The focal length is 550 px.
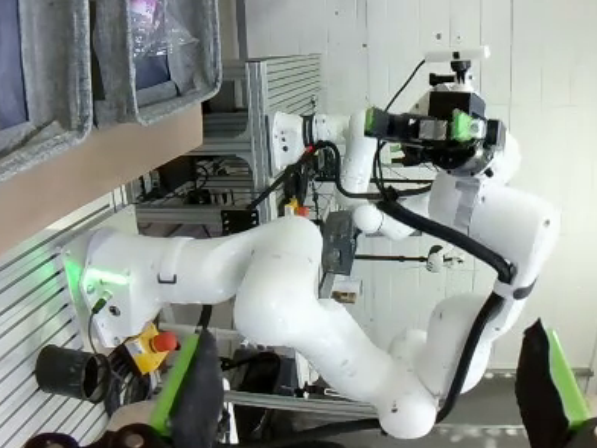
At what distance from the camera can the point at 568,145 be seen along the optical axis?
10.652 ft

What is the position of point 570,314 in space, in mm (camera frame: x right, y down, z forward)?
(1939, 672, 3616)

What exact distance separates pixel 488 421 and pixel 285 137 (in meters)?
2.680

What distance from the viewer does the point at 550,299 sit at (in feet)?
11.913

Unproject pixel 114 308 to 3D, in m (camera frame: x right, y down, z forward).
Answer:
(-0.322, 0.149, 0.930)

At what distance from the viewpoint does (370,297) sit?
395.7 cm

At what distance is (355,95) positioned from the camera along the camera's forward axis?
11.601 feet

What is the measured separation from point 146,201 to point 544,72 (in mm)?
2512

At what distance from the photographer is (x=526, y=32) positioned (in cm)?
311.4

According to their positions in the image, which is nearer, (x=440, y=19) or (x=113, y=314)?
(x=113, y=314)

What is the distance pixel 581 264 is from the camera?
3466 millimetres

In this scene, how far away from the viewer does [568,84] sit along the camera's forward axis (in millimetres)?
3127

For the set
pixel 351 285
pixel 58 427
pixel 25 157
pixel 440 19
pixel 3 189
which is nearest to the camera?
pixel 25 157

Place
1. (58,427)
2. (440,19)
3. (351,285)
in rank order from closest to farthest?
1. (58,427)
2. (351,285)
3. (440,19)

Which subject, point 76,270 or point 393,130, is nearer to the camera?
point 393,130

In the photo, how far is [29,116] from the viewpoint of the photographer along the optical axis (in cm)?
57.1

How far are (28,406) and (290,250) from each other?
49.2 centimetres

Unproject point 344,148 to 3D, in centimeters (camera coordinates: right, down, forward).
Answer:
(16.9, -27.6, 201.5)

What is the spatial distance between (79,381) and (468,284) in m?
3.315

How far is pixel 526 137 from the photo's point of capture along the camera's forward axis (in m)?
3.322

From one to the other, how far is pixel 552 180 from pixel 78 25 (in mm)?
3383

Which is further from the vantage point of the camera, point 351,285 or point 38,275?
point 351,285

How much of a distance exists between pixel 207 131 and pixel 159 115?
1.659 m
